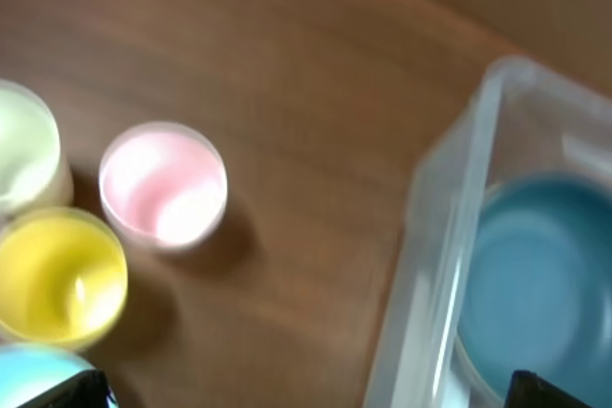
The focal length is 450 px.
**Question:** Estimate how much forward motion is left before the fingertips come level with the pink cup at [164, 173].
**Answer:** 25.5 centimeters from the fingertips.

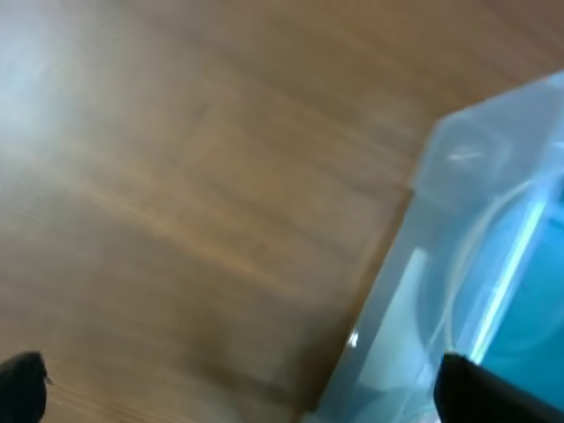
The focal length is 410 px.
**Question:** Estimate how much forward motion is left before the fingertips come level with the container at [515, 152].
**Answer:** 15.5 centimeters from the fingertips.

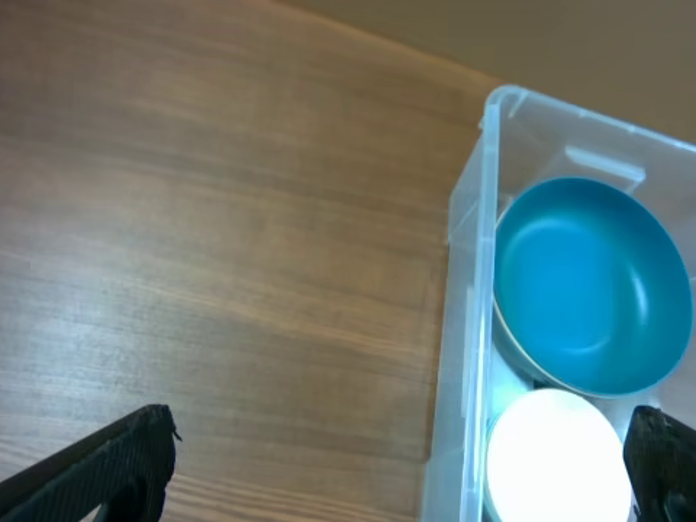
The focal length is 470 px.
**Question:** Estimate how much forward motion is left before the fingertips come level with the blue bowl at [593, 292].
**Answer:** 33.7 centimeters from the fingertips.

